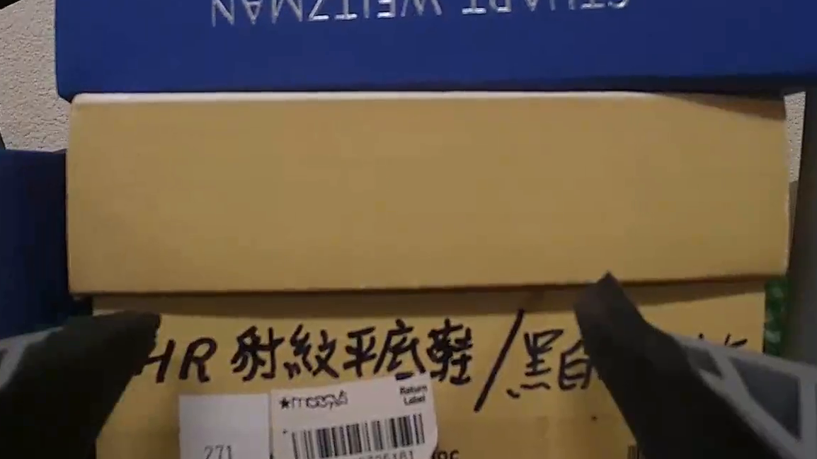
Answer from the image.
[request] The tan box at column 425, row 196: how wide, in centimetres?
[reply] About 4.4 cm, judging by the image.
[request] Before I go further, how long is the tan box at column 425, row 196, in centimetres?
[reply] About 16.8 cm, I think.
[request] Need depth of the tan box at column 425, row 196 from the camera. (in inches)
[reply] Estimated at 6.0 in.
